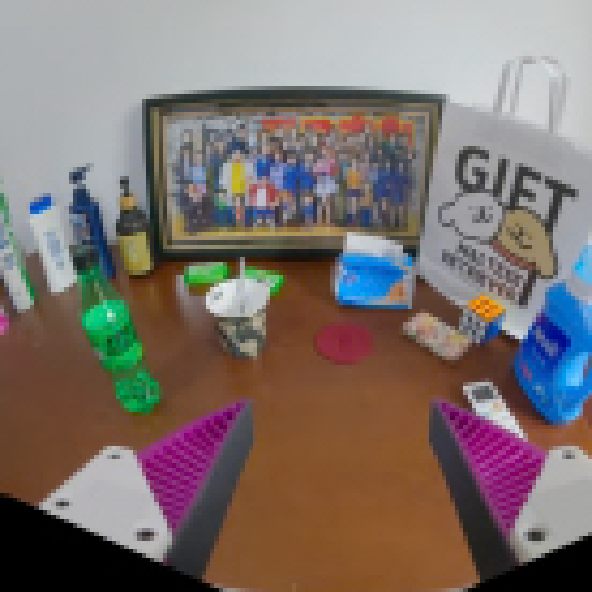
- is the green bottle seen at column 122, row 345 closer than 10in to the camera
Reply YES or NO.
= NO
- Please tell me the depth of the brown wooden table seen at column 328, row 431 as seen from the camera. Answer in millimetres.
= 463
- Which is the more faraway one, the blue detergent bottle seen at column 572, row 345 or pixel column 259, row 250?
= pixel column 259, row 250
